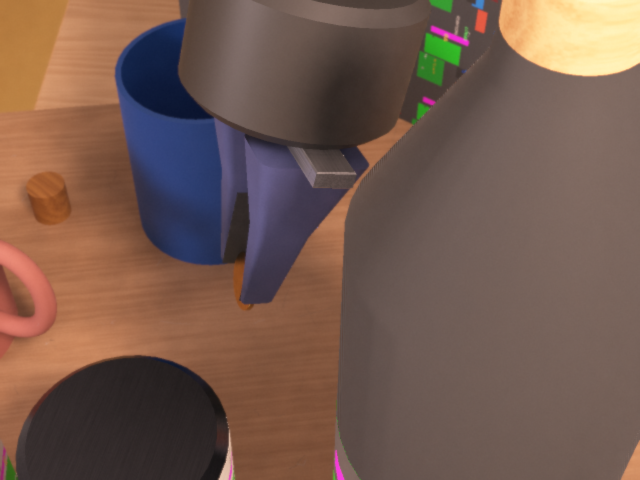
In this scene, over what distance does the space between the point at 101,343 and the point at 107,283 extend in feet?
0.130

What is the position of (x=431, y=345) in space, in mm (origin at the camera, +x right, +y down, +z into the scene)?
(24, 23, 218)

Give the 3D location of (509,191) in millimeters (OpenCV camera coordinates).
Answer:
(38, -10, 201)

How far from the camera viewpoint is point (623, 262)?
20.6 centimetres

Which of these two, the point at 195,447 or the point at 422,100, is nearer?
the point at 195,447

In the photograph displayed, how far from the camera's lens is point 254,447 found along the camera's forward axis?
46.6 cm

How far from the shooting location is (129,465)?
337 mm

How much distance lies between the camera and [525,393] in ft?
0.703

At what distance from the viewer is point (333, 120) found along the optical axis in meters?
0.310

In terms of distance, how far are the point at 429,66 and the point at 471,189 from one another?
0.387 m

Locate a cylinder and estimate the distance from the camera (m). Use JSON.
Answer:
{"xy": [48, 198], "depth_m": 0.544}

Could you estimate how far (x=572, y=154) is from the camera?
195 millimetres

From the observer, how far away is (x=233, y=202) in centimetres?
38.0

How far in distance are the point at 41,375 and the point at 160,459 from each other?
17.5 centimetres

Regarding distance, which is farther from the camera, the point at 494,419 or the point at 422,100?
the point at 422,100

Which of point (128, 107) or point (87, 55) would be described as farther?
point (87, 55)

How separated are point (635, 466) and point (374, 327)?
0.923 feet

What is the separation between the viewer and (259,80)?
303mm
